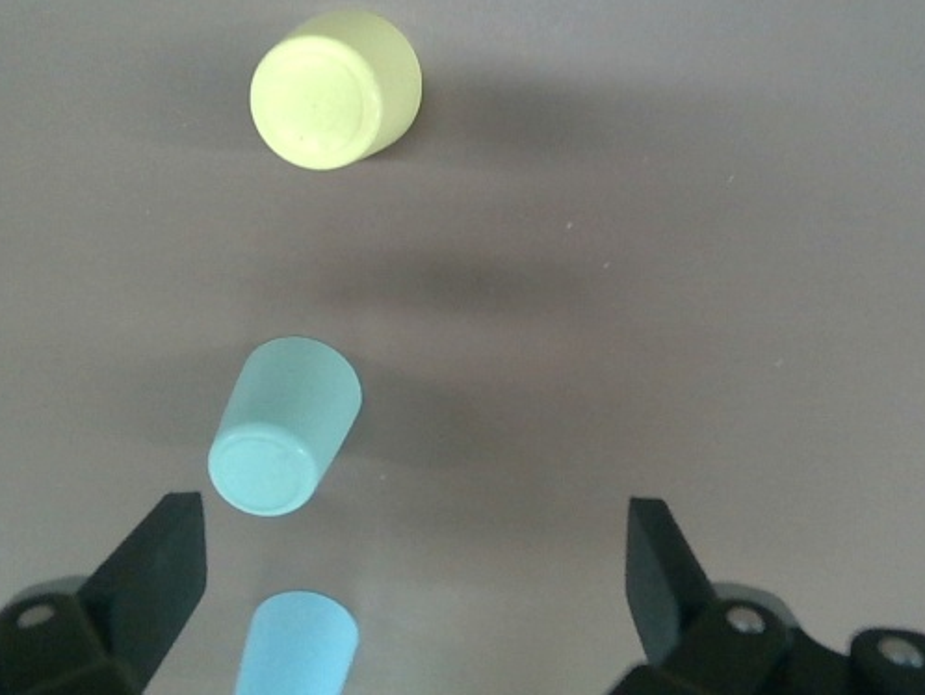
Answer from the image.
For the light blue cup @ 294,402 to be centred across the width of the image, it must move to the right.
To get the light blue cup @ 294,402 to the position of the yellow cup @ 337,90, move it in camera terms 39 millimeters to the right, 147 millimeters up and 86 millimeters back.
